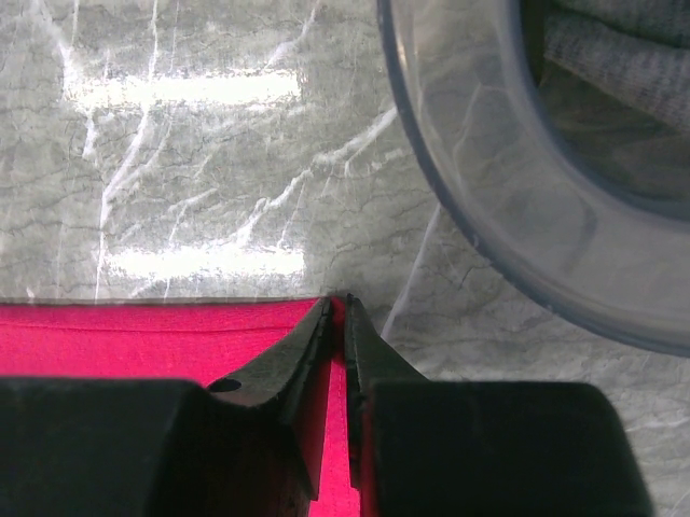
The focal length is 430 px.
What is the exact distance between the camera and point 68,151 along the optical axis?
13.9 centimetres

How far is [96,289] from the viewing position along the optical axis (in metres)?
0.155

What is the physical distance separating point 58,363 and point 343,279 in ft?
0.383

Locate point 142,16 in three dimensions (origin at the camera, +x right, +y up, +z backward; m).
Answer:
(-0.062, 0.071, -0.124)

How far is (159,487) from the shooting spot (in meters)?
0.035

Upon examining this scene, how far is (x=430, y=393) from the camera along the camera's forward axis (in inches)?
1.33

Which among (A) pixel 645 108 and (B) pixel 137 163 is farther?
(B) pixel 137 163

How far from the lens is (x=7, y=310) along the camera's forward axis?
0.159 m

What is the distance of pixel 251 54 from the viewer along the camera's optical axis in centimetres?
12.6

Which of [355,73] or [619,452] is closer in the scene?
[619,452]

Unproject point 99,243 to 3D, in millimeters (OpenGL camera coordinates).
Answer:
(-90, 4, -149)

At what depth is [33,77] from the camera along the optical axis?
0.432 feet

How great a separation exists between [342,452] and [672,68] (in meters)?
0.158

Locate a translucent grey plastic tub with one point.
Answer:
(485,215)

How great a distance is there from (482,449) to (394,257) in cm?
11.4

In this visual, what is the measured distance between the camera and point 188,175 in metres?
0.139

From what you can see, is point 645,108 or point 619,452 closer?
point 619,452

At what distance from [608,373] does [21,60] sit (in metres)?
0.223
